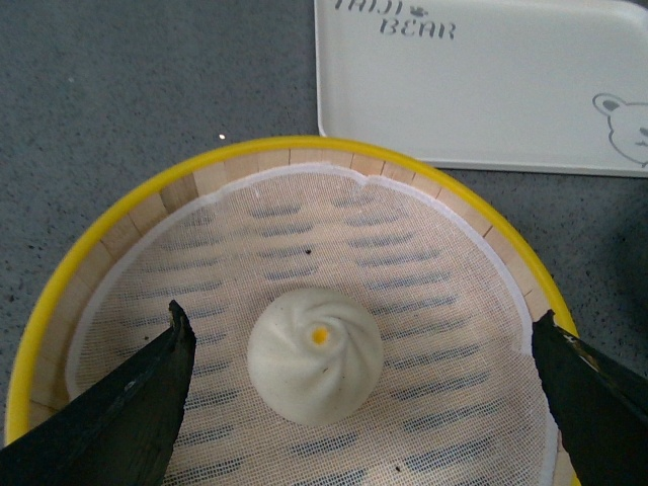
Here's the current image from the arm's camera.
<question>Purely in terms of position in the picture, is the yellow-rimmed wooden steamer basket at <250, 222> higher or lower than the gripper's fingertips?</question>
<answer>higher</answer>
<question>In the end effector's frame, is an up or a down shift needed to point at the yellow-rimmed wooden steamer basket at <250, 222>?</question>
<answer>down</answer>
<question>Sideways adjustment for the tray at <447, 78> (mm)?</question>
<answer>right by 101 millimetres</answer>
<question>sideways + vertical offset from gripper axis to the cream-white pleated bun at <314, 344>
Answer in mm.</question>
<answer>left by 12 millimetres, then down by 39 millimetres</answer>
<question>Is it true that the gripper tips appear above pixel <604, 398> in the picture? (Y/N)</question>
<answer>Y</answer>
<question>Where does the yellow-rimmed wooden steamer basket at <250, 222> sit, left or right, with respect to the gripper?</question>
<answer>left</answer>
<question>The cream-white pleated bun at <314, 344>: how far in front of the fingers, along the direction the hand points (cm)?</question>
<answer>3.8 centimetres</answer>
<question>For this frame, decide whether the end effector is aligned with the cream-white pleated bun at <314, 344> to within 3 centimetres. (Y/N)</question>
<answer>N</answer>
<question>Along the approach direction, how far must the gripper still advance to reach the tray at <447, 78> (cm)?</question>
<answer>30.8 centimetres</answer>
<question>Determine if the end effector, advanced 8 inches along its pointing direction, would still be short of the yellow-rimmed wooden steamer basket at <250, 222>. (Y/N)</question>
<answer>N</answer>
